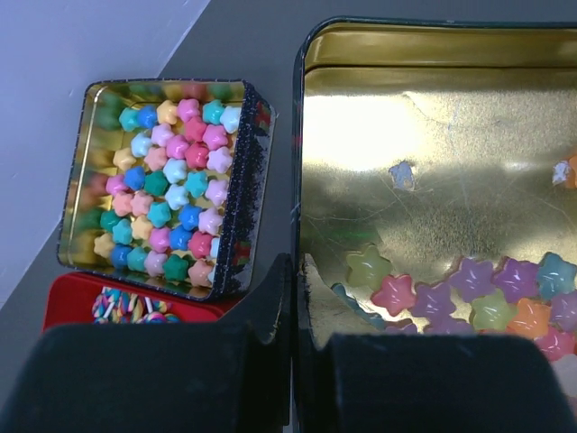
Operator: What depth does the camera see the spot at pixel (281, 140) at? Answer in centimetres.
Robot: 30.6
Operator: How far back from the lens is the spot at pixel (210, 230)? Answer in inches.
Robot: 11.9
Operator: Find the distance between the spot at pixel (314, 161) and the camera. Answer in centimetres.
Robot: 17.3
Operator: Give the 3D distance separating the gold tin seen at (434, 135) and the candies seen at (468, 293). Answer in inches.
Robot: 3.1
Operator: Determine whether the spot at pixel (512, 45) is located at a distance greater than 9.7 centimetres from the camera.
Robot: Yes
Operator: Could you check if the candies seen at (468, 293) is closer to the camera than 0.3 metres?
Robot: Yes
